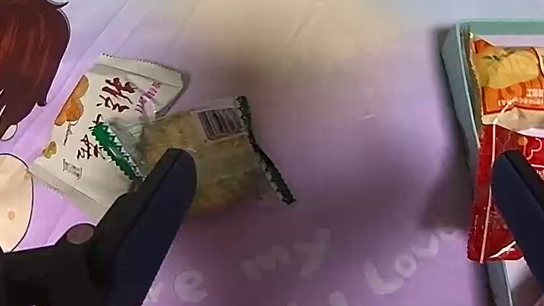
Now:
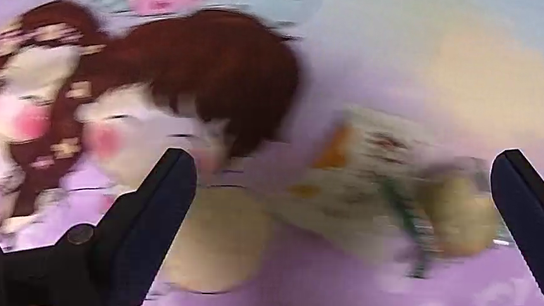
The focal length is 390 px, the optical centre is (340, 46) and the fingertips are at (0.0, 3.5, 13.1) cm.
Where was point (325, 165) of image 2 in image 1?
[66, 120]
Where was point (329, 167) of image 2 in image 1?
[69, 122]
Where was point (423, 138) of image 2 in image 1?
[165, 79]
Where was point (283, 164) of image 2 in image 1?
[40, 125]
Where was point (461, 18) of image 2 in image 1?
out of view
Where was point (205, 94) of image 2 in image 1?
out of view
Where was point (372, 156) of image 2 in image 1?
[103, 104]
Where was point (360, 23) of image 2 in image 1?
out of view
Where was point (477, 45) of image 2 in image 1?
out of view
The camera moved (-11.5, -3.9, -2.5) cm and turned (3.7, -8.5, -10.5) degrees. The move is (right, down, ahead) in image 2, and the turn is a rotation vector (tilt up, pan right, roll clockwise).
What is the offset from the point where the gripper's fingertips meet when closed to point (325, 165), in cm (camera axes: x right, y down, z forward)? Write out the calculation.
Match in image 1: (66, 120)
Lens distortion: too large to triangulate
Depth ≈ 20.5 cm
Right of the camera = (x - centre x) · depth / focal length = (325 - 340) · 20.5 / 390 = -0.8 cm
Down from the camera = (y - centre y) · depth / focal length = (165 - 46) · 20.5 / 390 = 6.3 cm
From the fingertips = (right, down, depth) - fingertips = (-0.8, 6.3, 20.5) - (0.0, 3.5, 13.1) = (-0.8, 2.8, 7.4) cm
Would the fingertips close on that exact spot? no
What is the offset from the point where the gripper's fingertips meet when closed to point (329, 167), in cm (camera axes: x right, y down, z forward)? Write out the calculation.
Match in image 1: (69, 122)
Lens distortion: too large to triangulate
Depth ≈ 20.4 cm
Right of the camera ≈ -0.6 cm
Down from the camera ≈ 6.5 cm
From the fingertips = (right, down, depth) - fingertips = (-0.6, 6.5, 20.4) - (0.0, 3.5, 13.1) = (-0.6, 3.0, 7.3) cm
Would the fingertips close on that exact spot? no
